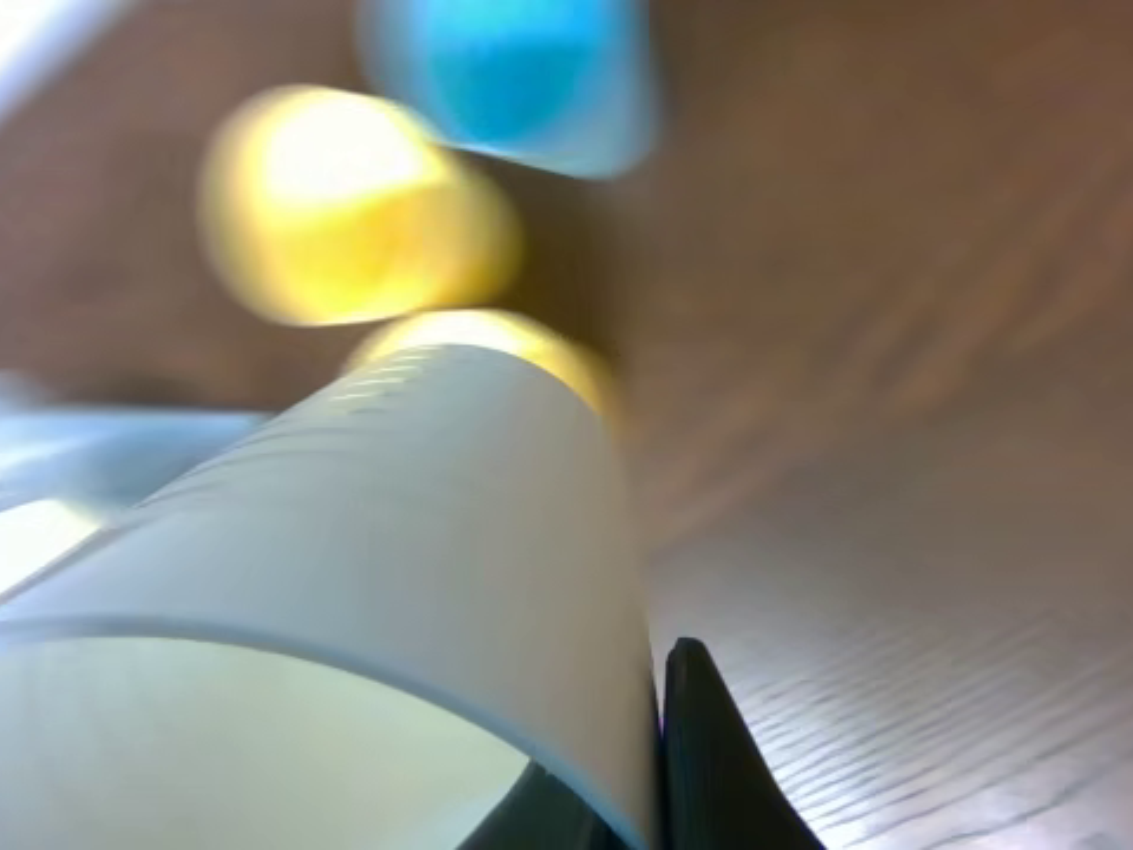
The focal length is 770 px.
The yellow bowl @ x=357, y=227 has a width of 7 centimeters.
